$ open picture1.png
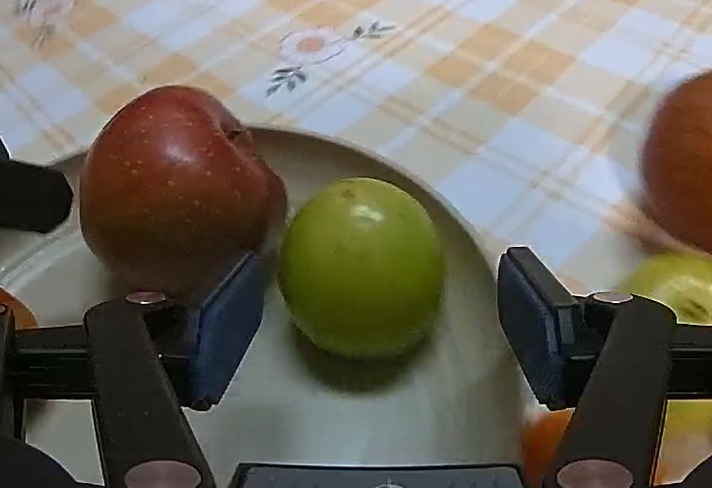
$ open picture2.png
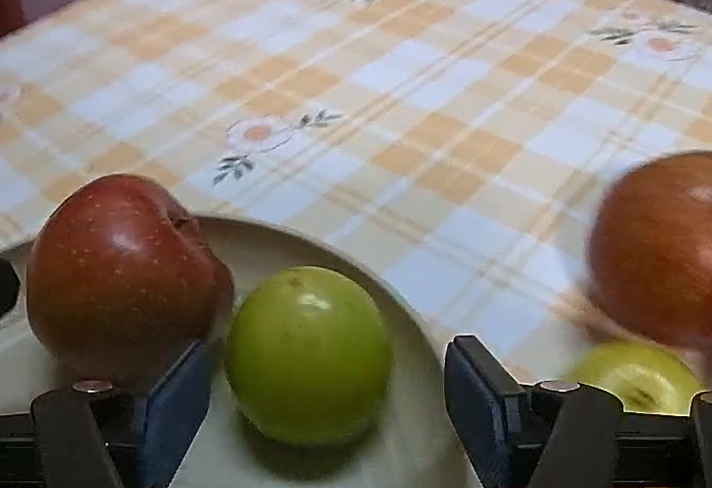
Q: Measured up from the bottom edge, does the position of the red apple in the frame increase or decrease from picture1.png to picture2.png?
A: decrease
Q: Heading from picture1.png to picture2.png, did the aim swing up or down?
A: up
